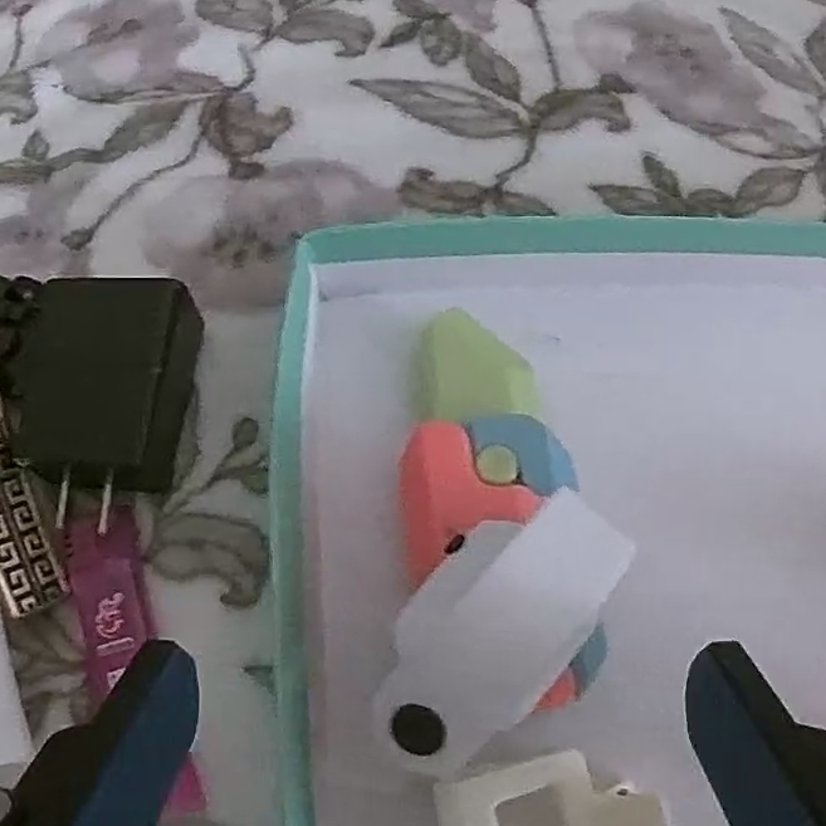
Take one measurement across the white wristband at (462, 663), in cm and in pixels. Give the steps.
Physical size ≈ 5.4 cm
Edges: (390, 746), (596, 512)
Size in the image = √((596 - 390)² + (746 - 512)²) = 312 px
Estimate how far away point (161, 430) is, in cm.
18.2
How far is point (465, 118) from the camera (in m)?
0.24
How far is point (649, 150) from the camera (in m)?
0.24
